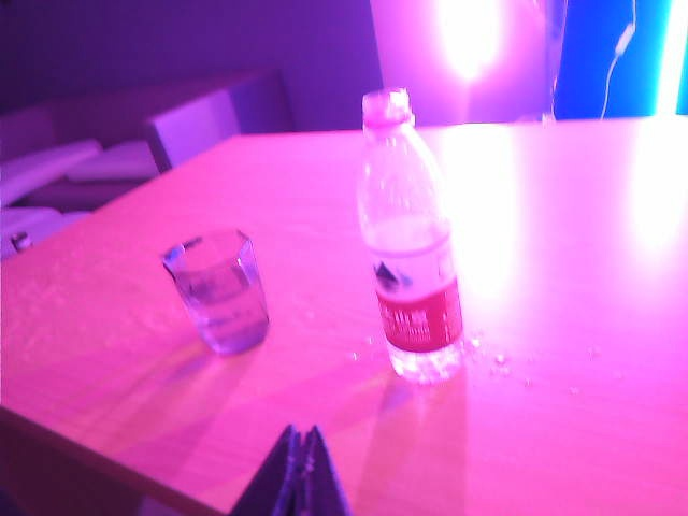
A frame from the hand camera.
From where the picture was taken, the bottle at (412, 242) is about 335mm away.
Measured across, the mug at (218, 289) comes to 72mm.
Width-wise, the bottle at (412, 242) comes in at 60mm.
In the comparison of the bottle at (412, 242) and the mug at (218, 289), the larger is the bottle.
From the viewpoint of this photo, the mug at (218, 289) is 438mm away.
Along the camera's viewing axis, the tabletop at (579, 237) is 540mm out.
